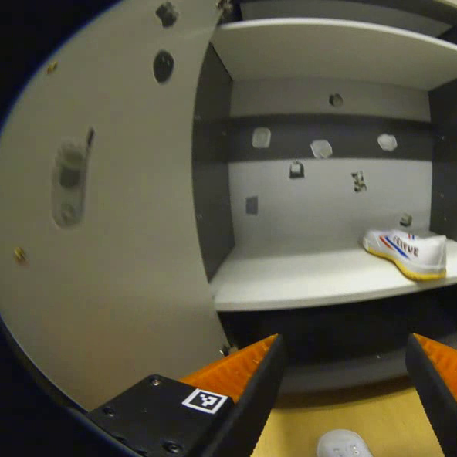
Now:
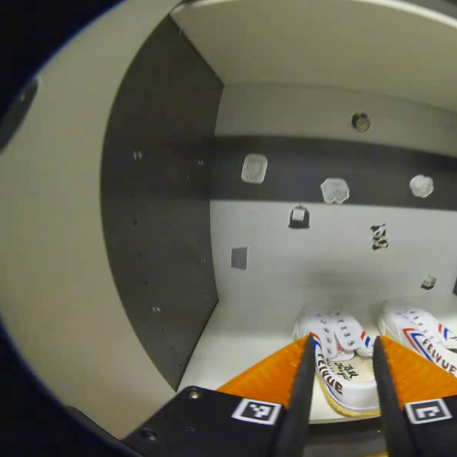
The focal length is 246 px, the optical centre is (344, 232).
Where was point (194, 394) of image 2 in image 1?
on the gripper
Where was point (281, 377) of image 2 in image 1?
on the gripper
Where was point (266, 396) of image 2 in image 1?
on the gripper
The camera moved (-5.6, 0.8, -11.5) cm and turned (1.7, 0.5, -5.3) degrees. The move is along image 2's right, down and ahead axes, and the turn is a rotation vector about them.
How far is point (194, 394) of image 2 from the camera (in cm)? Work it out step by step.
In image 1: it moves with the camera, so can't triangulate
Depth ≈ 6.0 cm
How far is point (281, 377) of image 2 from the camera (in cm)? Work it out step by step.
In image 1: it moves with the camera, so can't triangulate
Depth ≈ 9.2 cm
